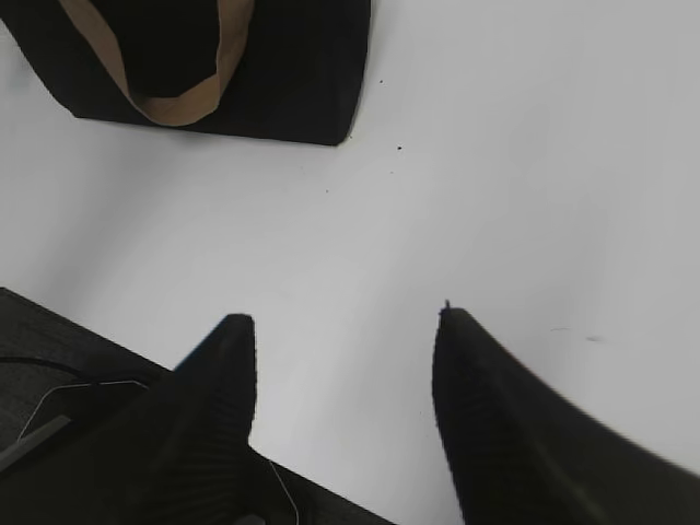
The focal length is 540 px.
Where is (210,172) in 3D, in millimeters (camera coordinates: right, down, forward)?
(-126, -63, 478)

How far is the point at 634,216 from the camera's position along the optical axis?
17.93 inches

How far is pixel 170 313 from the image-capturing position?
0.448 meters

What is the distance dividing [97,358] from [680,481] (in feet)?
3.926

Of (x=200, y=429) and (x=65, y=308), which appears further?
(x=65, y=308)

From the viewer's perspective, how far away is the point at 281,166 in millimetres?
477

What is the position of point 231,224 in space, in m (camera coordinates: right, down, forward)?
(-0.105, -0.016, 0.465)

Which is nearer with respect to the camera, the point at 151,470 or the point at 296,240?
the point at 151,470

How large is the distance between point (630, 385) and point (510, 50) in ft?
1.006

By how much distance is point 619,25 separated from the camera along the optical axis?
0.501m

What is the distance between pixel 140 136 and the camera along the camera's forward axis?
0.489 m

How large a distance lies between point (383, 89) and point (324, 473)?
33.1 centimetres

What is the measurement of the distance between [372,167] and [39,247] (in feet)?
0.968

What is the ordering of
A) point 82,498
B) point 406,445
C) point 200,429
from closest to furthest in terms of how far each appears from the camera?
1. point 82,498
2. point 200,429
3. point 406,445

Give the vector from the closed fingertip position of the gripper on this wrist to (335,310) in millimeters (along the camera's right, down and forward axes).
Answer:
(-13, 30, 323)

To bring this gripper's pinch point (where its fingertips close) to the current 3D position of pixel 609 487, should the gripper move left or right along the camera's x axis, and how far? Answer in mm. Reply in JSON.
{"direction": "right", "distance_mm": 30}

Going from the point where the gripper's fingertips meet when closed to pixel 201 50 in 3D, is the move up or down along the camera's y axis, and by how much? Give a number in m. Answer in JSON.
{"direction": "up", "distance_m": 0.163}

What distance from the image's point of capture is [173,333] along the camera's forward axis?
44.4 cm

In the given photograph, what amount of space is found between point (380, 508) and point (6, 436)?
3.179 feet

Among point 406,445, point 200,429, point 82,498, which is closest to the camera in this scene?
point 82,498

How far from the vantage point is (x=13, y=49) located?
514mm

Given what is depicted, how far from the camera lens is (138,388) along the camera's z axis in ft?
3.420

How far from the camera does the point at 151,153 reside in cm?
48.5

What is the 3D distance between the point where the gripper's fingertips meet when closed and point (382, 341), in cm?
32.1

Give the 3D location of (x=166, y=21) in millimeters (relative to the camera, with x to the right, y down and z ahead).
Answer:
(-126, -150, 368)

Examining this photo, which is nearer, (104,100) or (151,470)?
(151,470)

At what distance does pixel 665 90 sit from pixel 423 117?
21.6cm
